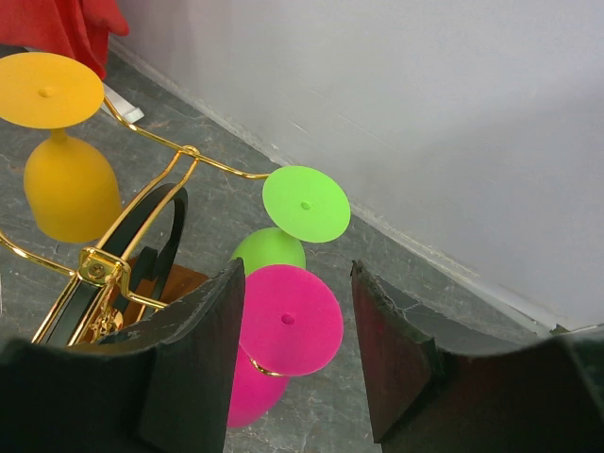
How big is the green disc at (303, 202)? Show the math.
Real size: about 7.5 cm
Edge pixels: (264, 183), (347, 224)
Size in the image = sqrt((347 - 264)^2 + (224 - 183)^2) = 93 px
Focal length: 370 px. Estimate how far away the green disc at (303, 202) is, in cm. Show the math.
Depth = focal length * real size / size in the image = 370 * 7.5 / 93 = 29.8 cm
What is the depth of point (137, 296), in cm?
21.8
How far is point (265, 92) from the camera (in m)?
0.552
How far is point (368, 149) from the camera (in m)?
0.534
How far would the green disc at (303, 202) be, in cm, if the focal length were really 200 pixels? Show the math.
Depth = focal length * real size / size in the image = 200 * 7.5 / 93 = 16.1 cm
